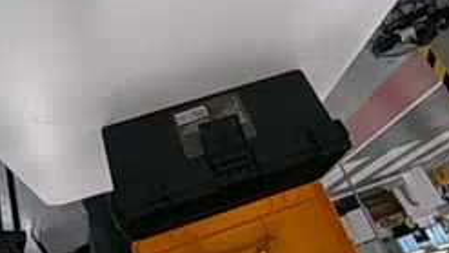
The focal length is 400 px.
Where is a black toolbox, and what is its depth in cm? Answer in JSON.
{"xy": [217, 151], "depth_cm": 55.1}
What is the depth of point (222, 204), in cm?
69.7
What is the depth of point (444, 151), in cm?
663.9
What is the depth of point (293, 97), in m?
0.599
